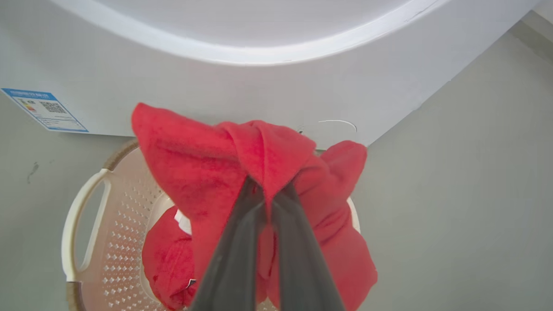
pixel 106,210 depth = 26.2 cm.
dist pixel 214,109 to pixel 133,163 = 13.3 cm.
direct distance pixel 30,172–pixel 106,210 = 25.9 cm.
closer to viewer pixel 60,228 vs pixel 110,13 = Pixel 110,13.
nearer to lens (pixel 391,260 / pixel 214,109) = Pixel 214,109.
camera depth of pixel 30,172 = 37.3 cm.
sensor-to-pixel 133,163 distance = 29.6 cm.
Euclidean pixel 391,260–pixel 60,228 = 58.7 cm.
